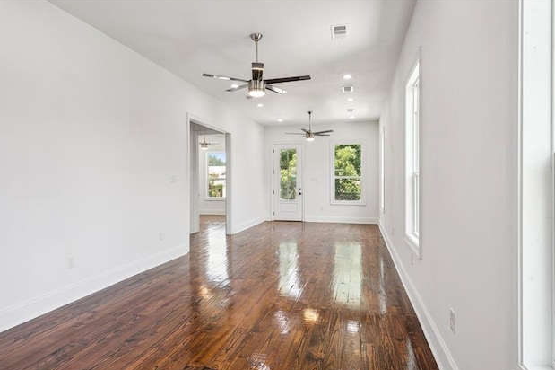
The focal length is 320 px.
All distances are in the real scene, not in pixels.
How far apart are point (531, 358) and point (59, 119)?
3.80m

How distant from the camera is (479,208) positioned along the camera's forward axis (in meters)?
1.44

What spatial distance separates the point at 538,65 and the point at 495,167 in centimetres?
39

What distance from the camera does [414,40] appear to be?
307 cm

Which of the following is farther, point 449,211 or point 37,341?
point 37,341

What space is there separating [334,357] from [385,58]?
12.3ft

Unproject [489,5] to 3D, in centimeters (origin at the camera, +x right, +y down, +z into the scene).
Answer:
(88, -74, 131)

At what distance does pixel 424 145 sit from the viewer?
2.59 metres

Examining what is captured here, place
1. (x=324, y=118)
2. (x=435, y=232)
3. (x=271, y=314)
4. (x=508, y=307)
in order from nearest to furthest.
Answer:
(x=508, y=307) < (x=435, y=232) < (x=271, y=314) < (x=324, y=118)

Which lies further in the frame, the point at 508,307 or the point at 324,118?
the point at 324,118

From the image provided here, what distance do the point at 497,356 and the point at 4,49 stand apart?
12.7ft

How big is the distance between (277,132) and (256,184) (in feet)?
5.76

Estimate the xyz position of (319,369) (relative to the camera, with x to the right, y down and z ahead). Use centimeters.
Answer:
(26, 115, 198)

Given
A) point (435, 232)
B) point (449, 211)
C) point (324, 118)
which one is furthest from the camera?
point (324, 118)

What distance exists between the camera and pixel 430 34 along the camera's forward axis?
240cm

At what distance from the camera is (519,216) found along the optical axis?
1045 mm

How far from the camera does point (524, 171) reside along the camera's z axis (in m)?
1.04

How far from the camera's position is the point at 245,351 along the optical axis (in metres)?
2.20

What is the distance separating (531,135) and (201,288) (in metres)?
3.27

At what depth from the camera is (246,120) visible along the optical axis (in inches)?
318

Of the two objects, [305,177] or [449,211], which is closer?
[449,211]

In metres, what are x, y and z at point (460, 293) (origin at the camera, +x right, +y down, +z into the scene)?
(0.98, 0.58, 1.70)

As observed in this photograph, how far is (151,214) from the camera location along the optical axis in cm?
447
